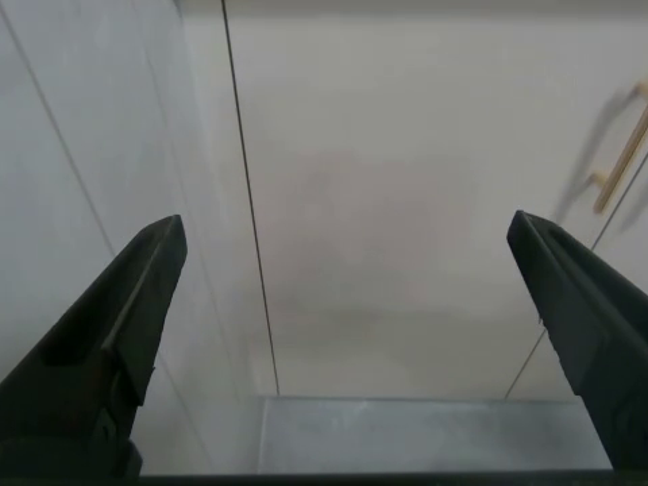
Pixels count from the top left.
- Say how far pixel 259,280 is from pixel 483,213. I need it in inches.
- 11 inches
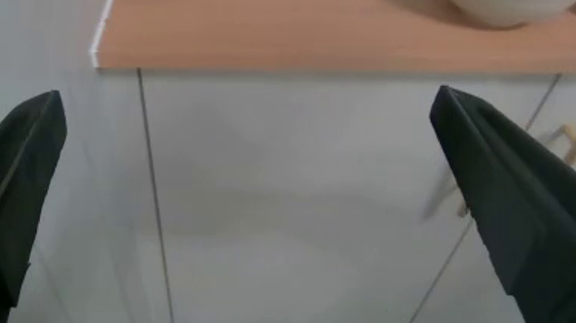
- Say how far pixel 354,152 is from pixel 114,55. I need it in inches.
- 9 inches
